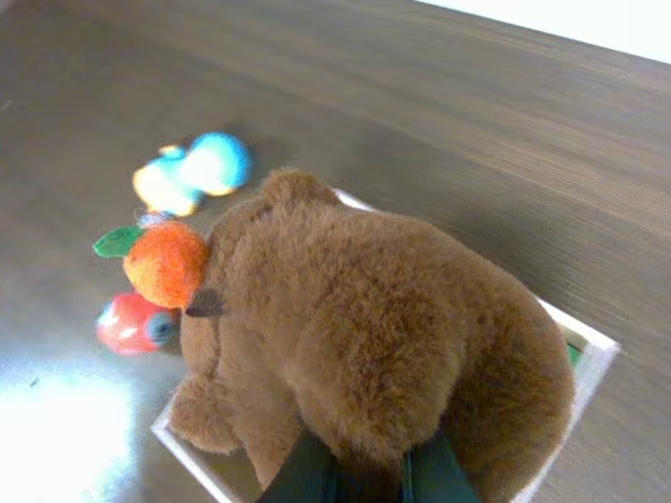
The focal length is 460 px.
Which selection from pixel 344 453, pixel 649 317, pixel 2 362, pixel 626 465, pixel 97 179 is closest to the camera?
pixel 344 453

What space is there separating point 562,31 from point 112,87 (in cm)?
52.8

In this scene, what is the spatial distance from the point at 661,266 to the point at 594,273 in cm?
4.5

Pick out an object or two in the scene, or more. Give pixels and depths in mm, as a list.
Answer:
- brown plush bear [375, 351]: 77 mm

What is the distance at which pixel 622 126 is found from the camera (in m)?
0.362

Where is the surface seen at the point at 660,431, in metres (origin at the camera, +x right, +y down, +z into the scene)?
(0.211, 0.117, 0.282)

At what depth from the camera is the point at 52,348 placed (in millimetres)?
466

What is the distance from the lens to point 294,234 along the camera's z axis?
0.099 meters

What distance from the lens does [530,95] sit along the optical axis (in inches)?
15.73

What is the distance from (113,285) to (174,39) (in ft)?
1.077

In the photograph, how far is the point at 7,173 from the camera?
0.591 meters

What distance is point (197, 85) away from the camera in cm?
54.1

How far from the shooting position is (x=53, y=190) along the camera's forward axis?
0.552 m

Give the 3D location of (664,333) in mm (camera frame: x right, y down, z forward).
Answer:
(228, 57, 301)

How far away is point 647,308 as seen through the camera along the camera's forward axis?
0.310 meters

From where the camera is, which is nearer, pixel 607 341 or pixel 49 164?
pixel 607 341

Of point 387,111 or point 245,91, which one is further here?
point 245,91

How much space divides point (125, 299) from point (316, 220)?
340mm
